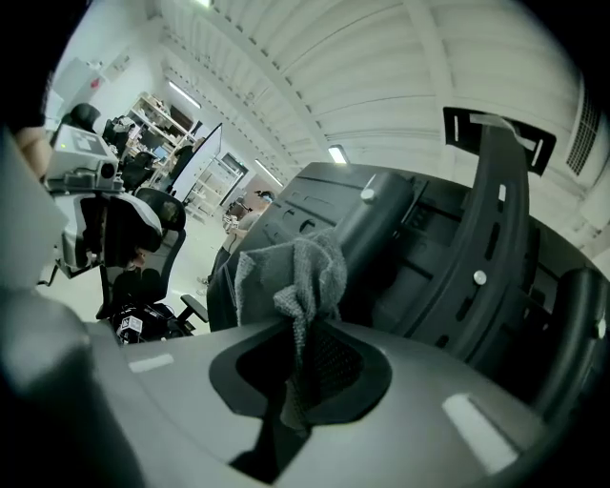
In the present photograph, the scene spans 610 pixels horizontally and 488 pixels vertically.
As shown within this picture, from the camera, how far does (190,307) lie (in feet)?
2.323

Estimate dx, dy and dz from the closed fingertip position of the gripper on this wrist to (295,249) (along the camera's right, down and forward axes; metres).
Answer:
(0.000, -0.049, 0.000)

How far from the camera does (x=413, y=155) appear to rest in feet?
4.083

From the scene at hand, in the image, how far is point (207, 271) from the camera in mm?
2185

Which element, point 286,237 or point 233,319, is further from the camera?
point 233,319

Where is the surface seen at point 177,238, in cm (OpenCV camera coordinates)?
(-77.8, -3.4, 70.6)

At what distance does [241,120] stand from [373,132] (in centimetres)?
338.7

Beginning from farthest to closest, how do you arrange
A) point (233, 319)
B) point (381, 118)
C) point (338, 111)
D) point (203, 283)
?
point (203, 283), point (338, 111), point (381, 118), point (233, 319)

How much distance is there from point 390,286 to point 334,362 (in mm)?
87

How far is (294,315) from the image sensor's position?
93mm

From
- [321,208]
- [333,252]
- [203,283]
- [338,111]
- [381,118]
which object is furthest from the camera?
[203,283]

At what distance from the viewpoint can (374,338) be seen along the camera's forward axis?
64mm

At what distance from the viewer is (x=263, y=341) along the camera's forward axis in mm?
68

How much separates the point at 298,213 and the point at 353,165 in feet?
0.983

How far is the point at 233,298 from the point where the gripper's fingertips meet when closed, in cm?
37.6

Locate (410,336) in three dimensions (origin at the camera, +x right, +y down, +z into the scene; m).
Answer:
(0.087, 0.077, 0.092)

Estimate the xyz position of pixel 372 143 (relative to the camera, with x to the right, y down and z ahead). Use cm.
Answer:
(84.6, -129.0, 152.3)

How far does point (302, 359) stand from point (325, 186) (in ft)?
1.374

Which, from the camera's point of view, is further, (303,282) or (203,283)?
(203,283)

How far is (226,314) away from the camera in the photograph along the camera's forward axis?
0.361 metres

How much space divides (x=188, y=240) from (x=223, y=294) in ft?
9.841

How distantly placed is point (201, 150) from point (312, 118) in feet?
5.461

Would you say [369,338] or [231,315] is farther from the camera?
[231,315]

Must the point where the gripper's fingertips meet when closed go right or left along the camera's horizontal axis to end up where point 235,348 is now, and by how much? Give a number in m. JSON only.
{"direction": "left", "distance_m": 0.026}

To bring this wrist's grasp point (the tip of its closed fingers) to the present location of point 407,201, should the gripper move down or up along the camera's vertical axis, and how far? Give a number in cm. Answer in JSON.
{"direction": "up", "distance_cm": 9.5}

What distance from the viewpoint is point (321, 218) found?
222 mm

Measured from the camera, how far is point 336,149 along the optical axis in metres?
1.463
